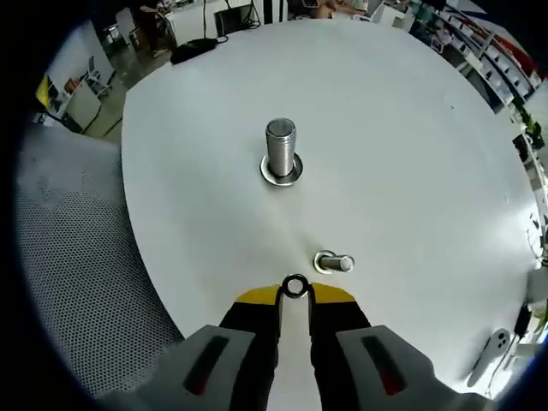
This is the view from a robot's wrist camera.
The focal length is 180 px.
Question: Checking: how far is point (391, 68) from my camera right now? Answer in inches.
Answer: Around 10.2 inches

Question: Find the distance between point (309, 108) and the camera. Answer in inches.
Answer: Around 7.9 inches

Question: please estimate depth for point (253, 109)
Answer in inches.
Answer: Around 7.8 inches

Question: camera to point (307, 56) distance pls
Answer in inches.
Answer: Around 9.7 inches

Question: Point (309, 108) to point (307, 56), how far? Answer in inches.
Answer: Around 6.3 inches

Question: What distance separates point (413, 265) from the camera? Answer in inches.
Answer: Around 5.9 inches

